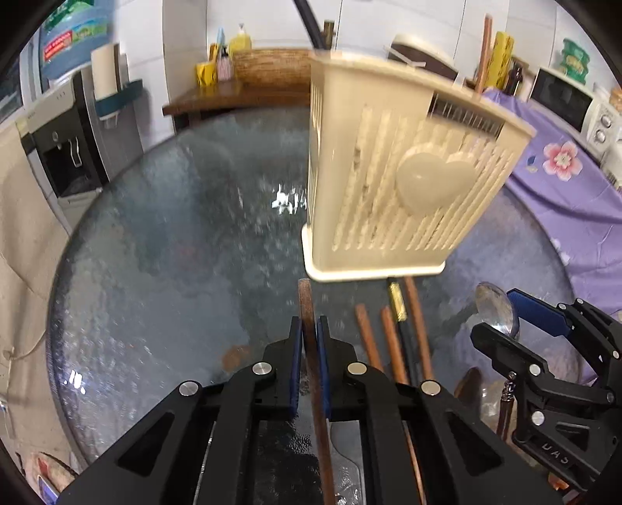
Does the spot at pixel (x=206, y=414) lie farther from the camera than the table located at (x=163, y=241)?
nope
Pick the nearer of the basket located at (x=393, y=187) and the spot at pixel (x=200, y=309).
the basket located at (x=393, y=187)
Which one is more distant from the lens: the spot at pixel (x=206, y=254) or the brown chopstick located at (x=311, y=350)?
the spot at pixel (x=206, y=254)
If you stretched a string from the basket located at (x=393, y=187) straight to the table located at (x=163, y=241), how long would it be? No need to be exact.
about 21 cm
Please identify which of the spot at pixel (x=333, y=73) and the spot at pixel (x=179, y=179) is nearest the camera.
the spot at pixel (x=333, y=73)
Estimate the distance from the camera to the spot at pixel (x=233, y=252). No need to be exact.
about 20 cm
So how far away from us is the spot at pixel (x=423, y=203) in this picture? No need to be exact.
about 13 cm
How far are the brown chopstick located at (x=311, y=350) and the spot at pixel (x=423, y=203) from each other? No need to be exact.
about 11 cm
